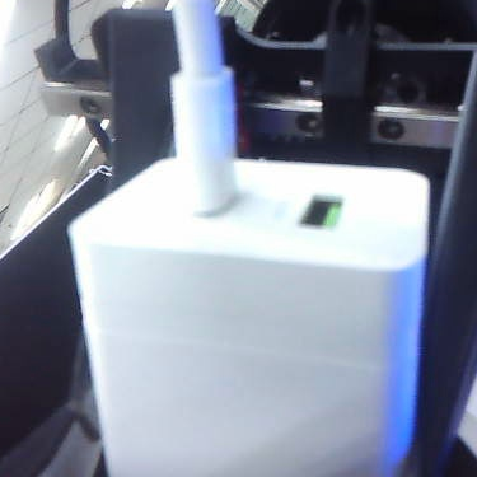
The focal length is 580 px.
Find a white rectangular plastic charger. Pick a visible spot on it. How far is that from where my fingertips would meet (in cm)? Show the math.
Where the fingertips would meet: pixel (249, 406), depth: about 9.5 cm
White rectangular plastic charger: pixel (253, 328), depth: about 6.8 cm
Ahead = object depth - fingertip depth = 6.8 - 9.5 = -2.7 cm
Right of the fingertips: about 0.3 cm
Down from the fingertips: about -2.0 cm
Total distance = sqrt(ahead^2 + right^2 + down^2) = sqrt((-2.7)^2 + 0.3^2 + (-2.0)^2) = 3.4 cm
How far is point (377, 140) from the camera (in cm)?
14.0
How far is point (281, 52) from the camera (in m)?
0.139
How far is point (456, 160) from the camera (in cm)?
9.6
